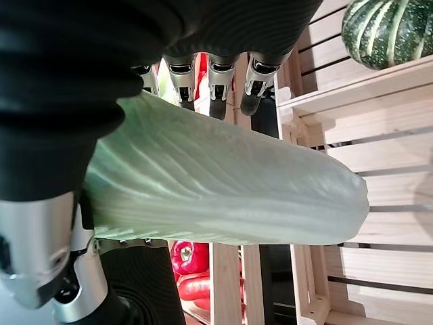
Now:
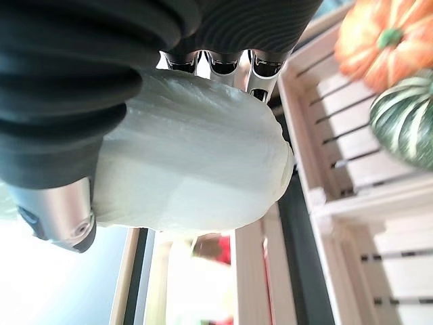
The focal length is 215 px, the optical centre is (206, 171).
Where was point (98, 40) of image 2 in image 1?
on the gripper
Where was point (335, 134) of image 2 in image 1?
[310, 43]
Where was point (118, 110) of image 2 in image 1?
on the gripper
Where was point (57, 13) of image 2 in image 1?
on the gripper
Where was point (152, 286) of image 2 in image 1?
hidden
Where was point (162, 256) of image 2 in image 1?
hidden
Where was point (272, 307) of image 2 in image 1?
hidden
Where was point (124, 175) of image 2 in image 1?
moved
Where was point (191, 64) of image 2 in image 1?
on the gripper
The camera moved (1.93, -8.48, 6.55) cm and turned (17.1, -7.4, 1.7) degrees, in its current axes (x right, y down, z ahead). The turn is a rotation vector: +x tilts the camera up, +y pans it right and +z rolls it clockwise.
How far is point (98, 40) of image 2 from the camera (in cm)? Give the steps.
Same point in image 1: it moves with the camera, so can't triangulate
Estimated depth: about 4.5 cm
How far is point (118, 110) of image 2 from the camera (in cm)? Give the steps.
Same point in image 1: it moves with the camera, so can't triangulate
Estimated depth: about 6.5 cm
